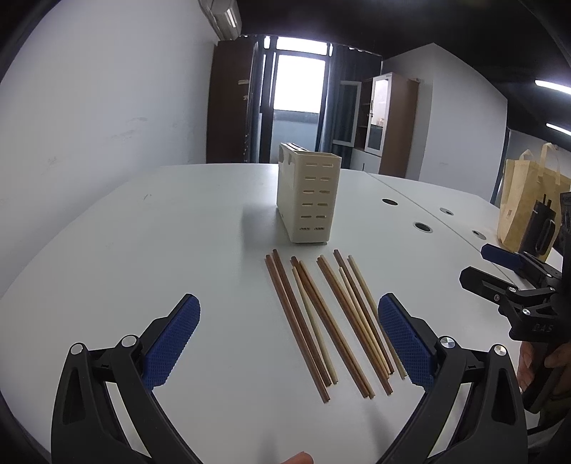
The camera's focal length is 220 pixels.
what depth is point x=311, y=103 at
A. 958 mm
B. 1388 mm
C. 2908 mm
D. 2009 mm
C

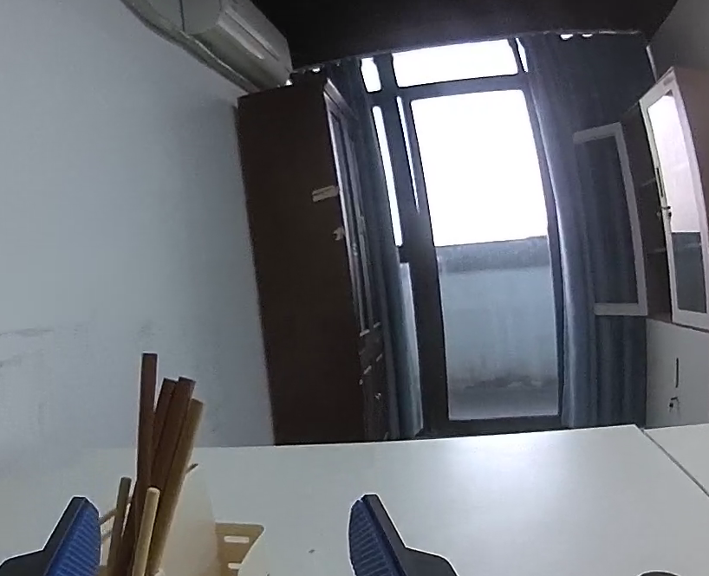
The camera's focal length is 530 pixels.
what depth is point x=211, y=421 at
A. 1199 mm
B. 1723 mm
B

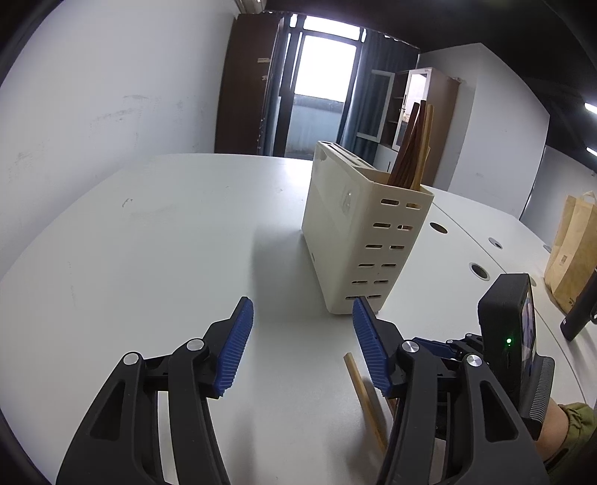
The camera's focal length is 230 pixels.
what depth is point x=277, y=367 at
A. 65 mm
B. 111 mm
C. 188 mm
C

